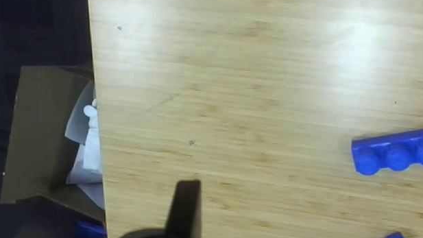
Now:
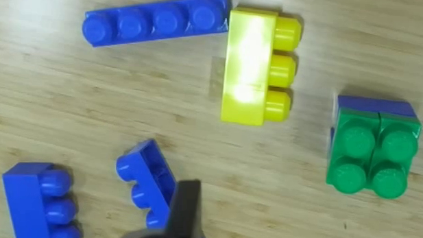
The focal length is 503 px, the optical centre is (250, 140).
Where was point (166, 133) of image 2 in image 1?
[410, 226]
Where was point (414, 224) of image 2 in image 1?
out of view
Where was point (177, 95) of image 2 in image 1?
[421, 198]
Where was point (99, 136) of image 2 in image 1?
[351, 232]
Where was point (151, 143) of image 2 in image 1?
[398, 235]
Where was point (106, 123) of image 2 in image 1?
[357, 221]
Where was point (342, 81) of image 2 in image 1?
out of view
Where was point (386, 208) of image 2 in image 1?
out of view
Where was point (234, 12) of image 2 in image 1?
out of view
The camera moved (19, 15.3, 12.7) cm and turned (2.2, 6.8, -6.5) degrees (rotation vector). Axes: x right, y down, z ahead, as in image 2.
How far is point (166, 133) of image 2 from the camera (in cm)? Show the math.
Match in image 1: (410, 226)
Lens distortion: small
Without the rotation = (410, 226) rotated by (-2.2, -6.8, 6.5) degrees = (336, 257)
Parallax in x = 336 - 166 = 170 px
Pixels from centre = 336 - 250 = 86 px
Depth = (focal length * move right - pixels from centre * move ahead) / parallax = (503 * 19 - 86 * 12.7) / 170 = (9557 - 1092.2) / 170 = 8464.8 / 170 = 49.8 cm
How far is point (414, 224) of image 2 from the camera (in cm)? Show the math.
Match in image 1: out of view, so can't triangulate
Depth by eye: about 49.0 cm
